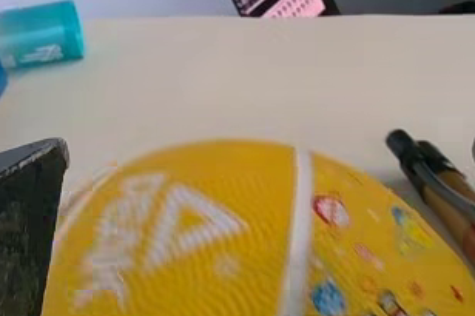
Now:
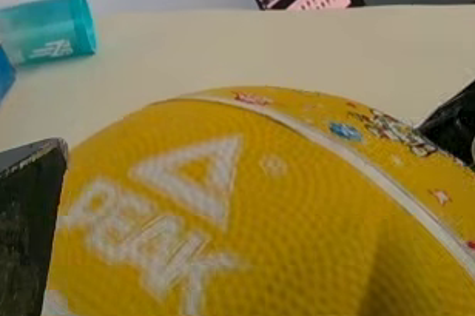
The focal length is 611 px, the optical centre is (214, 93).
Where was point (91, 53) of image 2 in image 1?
[80, 57]
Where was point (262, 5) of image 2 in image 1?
[241, 11]
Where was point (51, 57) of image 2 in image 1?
[42, 62]
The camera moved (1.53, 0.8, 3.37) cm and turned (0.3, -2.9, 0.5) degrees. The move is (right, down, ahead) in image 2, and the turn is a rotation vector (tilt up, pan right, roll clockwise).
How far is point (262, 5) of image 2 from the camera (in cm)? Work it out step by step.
Match in image 1: (241, 11)
Lens distortion: small
Corrected for the turn = (241, 11) rotated by (-0.3, 2.9, -0.5) degrees = (271, 14)
Shift in x = 271 − 262 = 9 px, too small to triangulate
Depth by eye ≈ 93.6 cm
